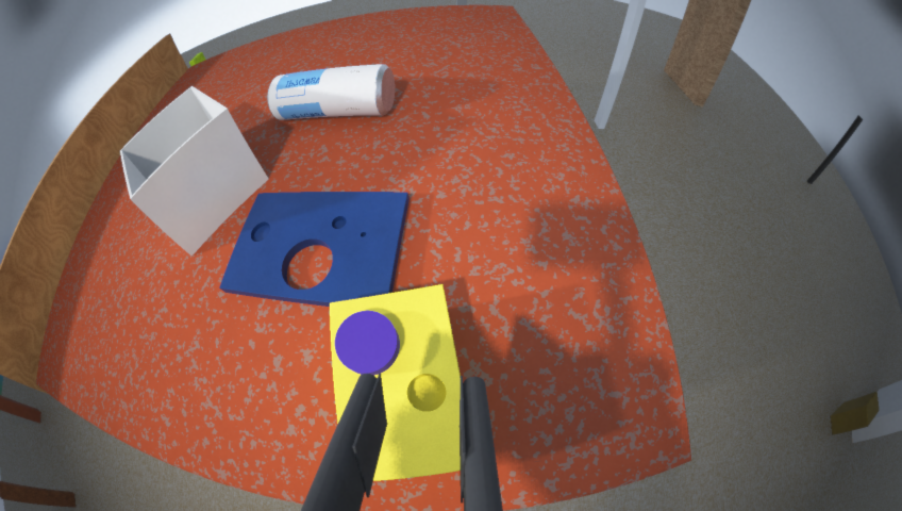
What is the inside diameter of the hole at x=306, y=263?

41mm

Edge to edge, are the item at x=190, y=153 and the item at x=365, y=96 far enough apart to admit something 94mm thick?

No

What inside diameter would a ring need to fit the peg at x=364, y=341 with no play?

31mm

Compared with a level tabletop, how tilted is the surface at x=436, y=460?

0 deg

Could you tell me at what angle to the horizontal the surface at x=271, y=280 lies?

0 deg

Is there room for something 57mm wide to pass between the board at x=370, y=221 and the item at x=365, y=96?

Yes

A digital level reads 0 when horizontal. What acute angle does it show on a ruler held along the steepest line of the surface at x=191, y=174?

90 deg

